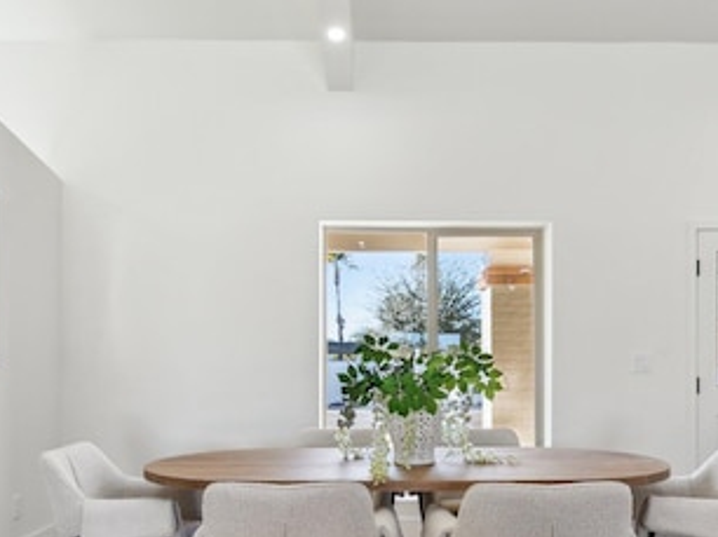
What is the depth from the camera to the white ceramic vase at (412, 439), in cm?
245.2
